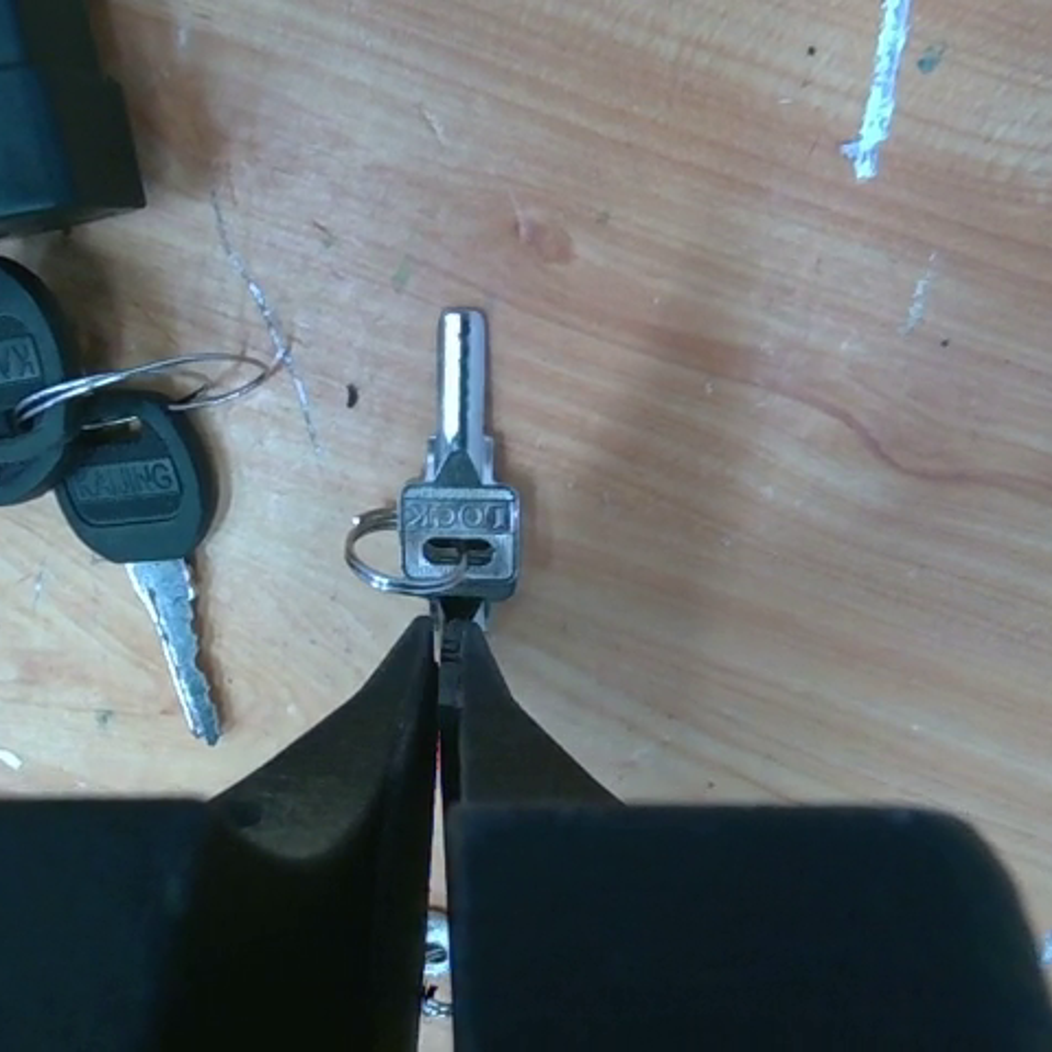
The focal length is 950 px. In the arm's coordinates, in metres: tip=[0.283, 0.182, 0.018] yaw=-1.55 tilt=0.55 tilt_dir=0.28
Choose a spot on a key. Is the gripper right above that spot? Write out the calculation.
Key: at (456, 509)
Where the gripper would land: (453, 628)
Gap right in the image ~ 0.001 m
Gap up in the image ~ 0.023 m
Image right, in the arm's axes = (cos(yaw), sin(yaw)) = (cos(-1.55), sin(-1.55)) = (0.021, -1.000)
Image up, in the arm's axes = (-sin(yaw), cos(yaw)) = (1.000, 0.021)
Move = gap right * image right + gap up * image up = 0.001 * (0.021, -1.000) + 0.023 * (1.000, 0.021) = (0.023, -0.001) m
Target = tip + move = (0.283, 0.182) + (0.023, -0.001) = (0.306, 0.181) m
Length of the move = sqrt(0.023**2 + (-0.001)**2) = 0.023 m
Lined up (within 0.02 m)? 0.023 >= 0.02, so no
